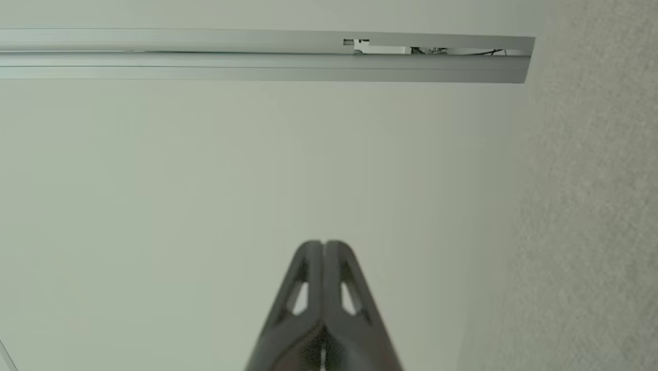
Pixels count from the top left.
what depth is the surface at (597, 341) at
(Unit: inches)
8.9 in
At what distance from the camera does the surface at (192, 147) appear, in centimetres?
75.8 cm
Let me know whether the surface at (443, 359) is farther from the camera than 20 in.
Yep
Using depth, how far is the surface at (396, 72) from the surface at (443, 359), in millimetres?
646 mm
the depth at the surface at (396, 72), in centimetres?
68.4 cm
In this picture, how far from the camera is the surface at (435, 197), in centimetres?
78.4 cm
